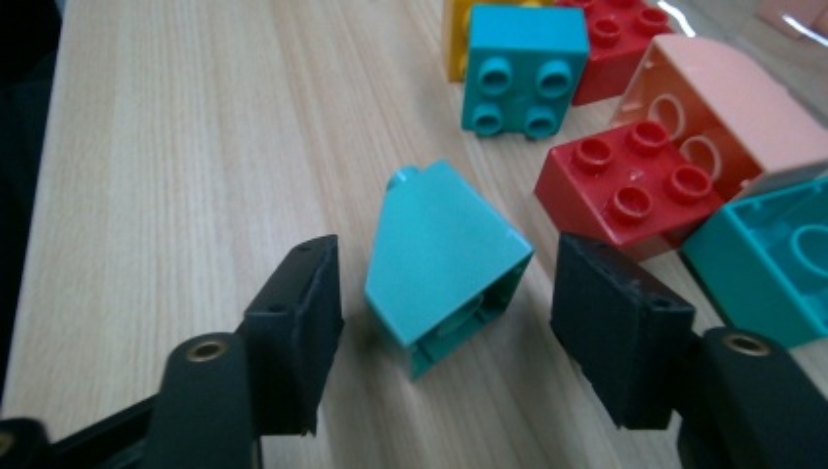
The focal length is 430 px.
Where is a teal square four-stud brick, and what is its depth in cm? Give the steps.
Position in the image: (522, 67)
Opposite edges: (466, 68), (581, 75)
Span in pixels = sqrt((581 - 466)^2 + (75 - 68)^2) = 115 px
Physical span ≈ 3.1 cm
Depth = focal length * physical span / span in pixels = 430 * 3.1 / 115 = 11.6 cm
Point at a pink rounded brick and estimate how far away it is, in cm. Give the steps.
Position in the image: (733, 110)
Opposite edges: (640, 66), (795, 165)
Span in pixels = sqrt((795 - 640)^2 + (165 - 66)^2) = 184 px
Physical span ≈ 4.6 cm
Depth = focal length * physical span / span in pixels = 430 * 4.6 / 184 = 10.7 cm
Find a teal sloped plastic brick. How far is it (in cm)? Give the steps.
Position in the image: (444, 260)
Opposite edges: (369, 305), (493, 207)
Span in pixels = sqrt((493 - 369)^2 + (305 - 207)^2) = 158 px
Physical span ≈ 3.1 cm
Depth = focal length * physical span / span in pixels = 430 * 3.1 / 158 = 8.4 cm
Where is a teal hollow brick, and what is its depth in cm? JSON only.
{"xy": [782, 247], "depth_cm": 9.2}
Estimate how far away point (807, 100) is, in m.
0.141
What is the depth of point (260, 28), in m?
0.168
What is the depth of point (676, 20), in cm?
16.1
